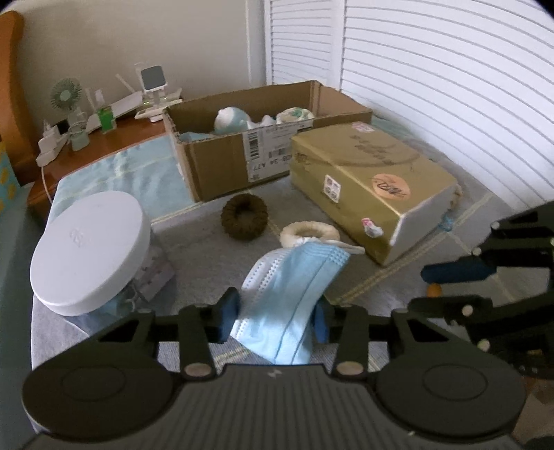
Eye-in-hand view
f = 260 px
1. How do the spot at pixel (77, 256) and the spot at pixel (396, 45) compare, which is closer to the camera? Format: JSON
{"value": "spot at pixel (77, 256)"}
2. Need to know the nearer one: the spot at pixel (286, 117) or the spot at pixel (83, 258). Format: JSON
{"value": "spot at pixel (83, 258)"}
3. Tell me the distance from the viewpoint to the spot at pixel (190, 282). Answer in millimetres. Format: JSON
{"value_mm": 192}
